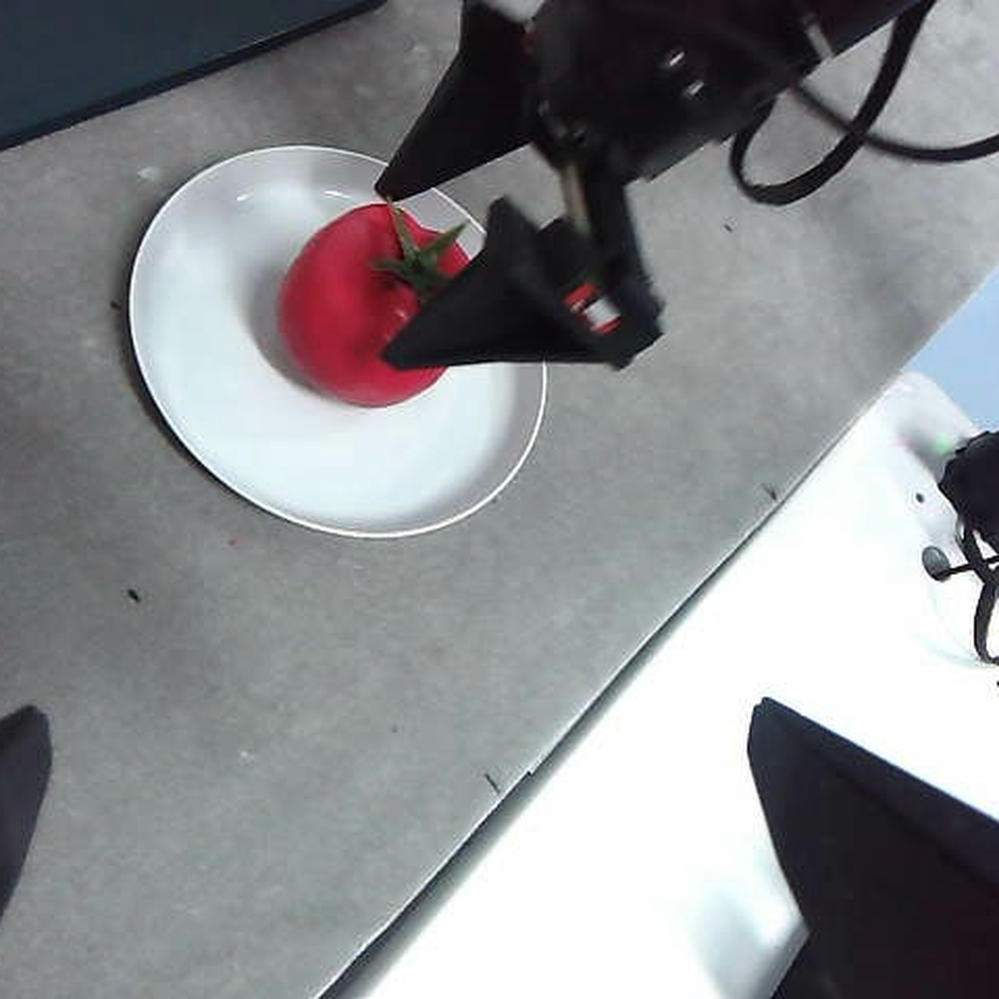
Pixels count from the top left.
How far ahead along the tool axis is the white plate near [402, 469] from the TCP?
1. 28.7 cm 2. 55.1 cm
1. 28.7 cm
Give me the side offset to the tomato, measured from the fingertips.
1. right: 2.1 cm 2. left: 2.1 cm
2. left: 2.1 cm
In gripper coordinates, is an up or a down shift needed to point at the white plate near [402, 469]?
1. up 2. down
2. down
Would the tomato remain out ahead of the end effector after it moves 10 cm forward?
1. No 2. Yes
2. Yes
